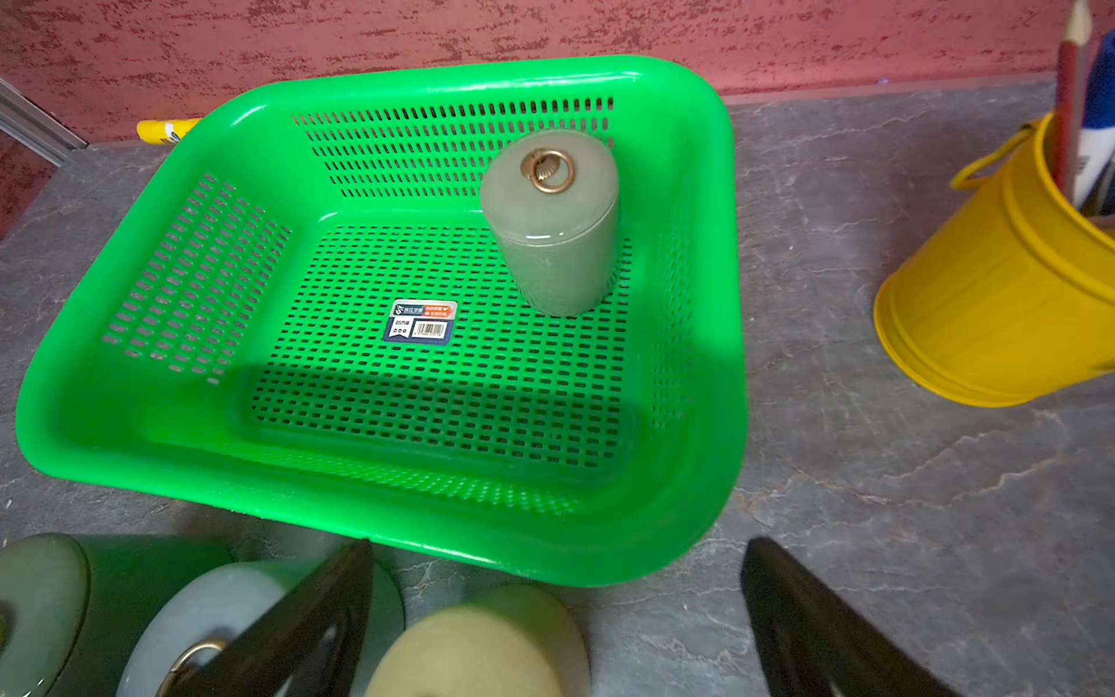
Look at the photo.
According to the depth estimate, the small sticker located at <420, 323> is 0.300 m from the camera.
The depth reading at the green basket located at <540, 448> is 0.254 m.
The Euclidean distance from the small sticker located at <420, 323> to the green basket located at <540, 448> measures 0.130 m.
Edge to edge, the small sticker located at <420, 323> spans 0.033 m.
